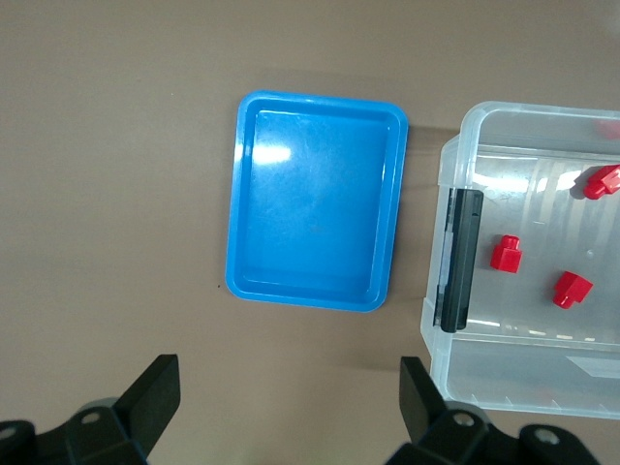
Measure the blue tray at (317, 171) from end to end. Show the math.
True span ≈ 33.0 cm
Edges: (303, 304), (325, 97)
Apparent span = √((325 − 303)² + (304 − 97)²) = 208 px
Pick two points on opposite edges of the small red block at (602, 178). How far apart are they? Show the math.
True span ≈ 4.5 cm
Edges: (602, 168), (602, 196)
Apparent span = 196 − 168 = 28 px
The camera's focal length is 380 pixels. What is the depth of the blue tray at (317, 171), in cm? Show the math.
Depth = focal length × true span / apparent span = 380 × 33.0 / 208 = 60.3 cm
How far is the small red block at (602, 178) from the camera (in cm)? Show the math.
Depth = focal length × true span / apparent span = 380 × 4.5 / 28 = 61.1 cm
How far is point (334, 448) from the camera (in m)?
0.680
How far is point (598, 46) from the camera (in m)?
0.578
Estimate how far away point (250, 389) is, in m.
0.667
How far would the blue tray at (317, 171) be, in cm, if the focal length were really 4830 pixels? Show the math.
Depth = focal length × true span / apparent span = 4830 × 33.0 / 208 = 766.3 cm
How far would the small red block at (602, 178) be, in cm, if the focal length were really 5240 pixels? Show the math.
Depth = focal length × true span / apparent span = 5240 × 4.5 / 28 = 842.1 cm
